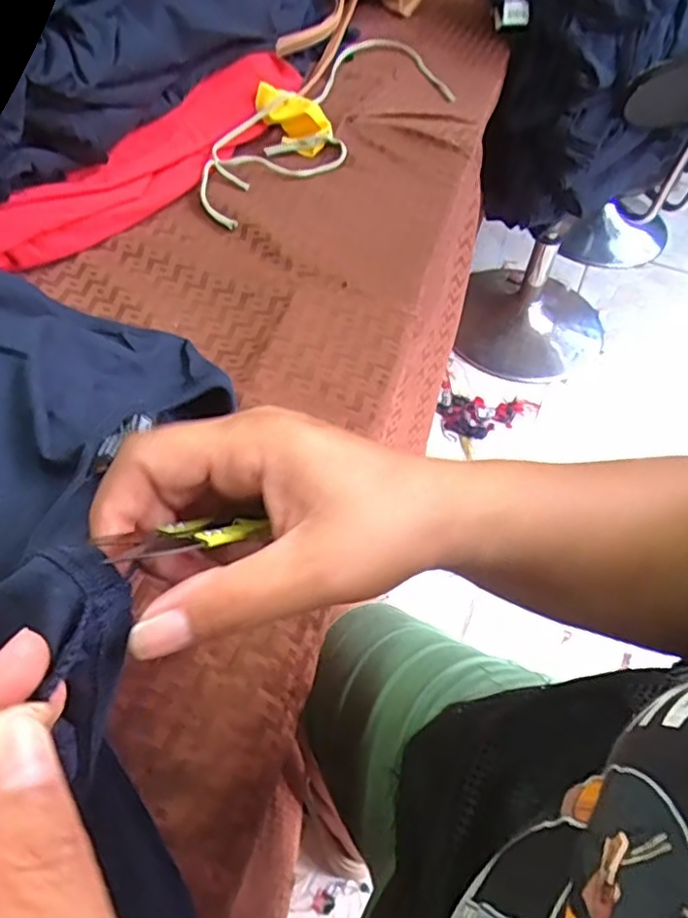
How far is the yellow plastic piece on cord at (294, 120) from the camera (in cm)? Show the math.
Endpoints: (255, 106), (333, 134)
Real size ≈ 8.8 cm
Size in the image = √((333 - 255)² + (134 - 106)²) = 83 px
Focal length ≈ 630 px
Distance from the camera = focal length × real size / size in the image = 630 × 8.8 / 83 = 66.8 cm
